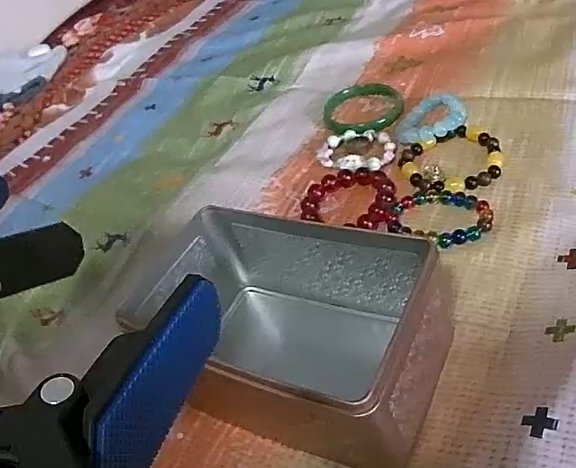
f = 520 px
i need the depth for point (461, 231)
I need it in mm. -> 310 mm
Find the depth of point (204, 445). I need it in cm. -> 26.0 cm
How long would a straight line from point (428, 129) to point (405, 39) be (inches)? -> 7.6 in
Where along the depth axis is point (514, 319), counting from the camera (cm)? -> 25.8 cm
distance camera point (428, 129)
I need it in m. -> 0.385 m
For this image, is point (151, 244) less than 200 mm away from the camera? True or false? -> false
